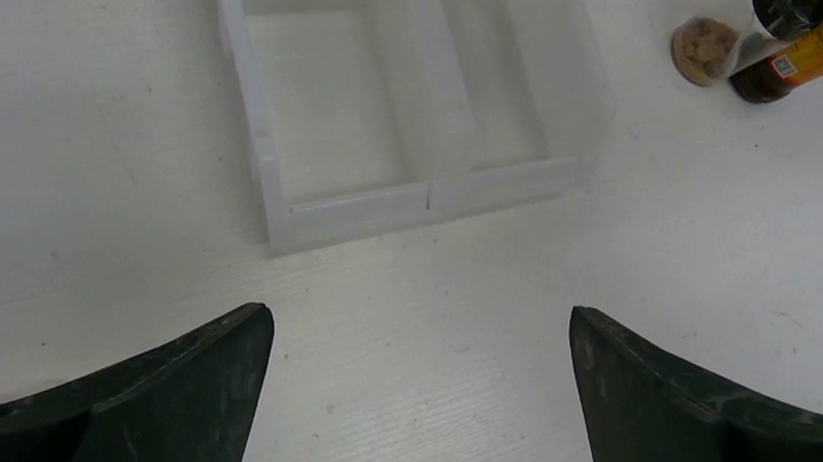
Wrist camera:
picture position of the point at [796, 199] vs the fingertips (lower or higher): Higher.
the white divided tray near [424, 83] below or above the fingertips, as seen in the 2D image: Above.
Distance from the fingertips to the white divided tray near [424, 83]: 23.2 cm.
